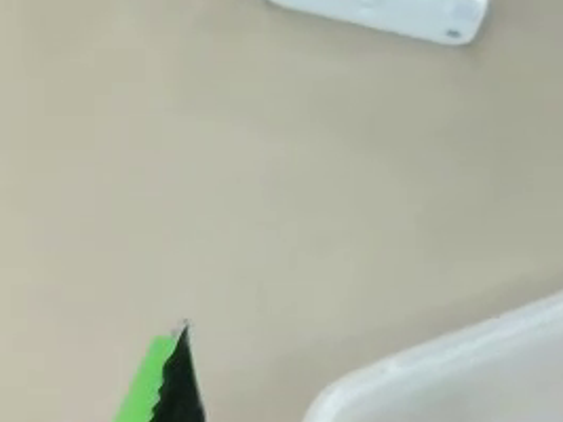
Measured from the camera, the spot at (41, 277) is 44 centimeters away.
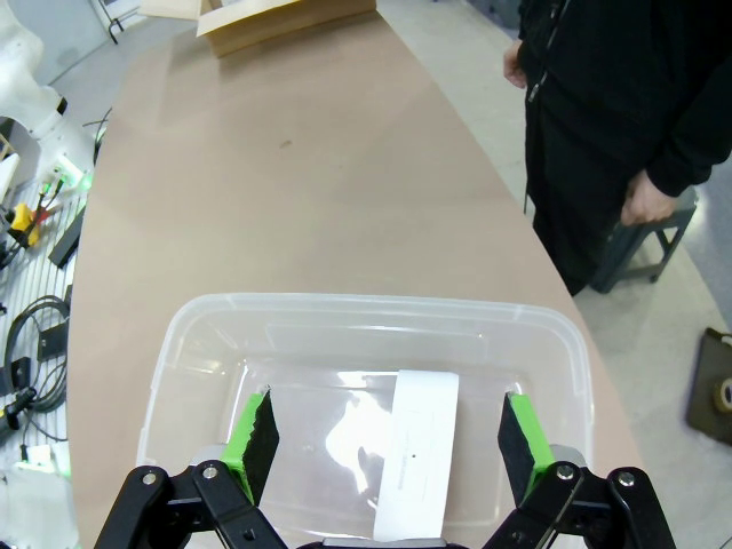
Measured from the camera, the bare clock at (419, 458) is 28 centimeters away.
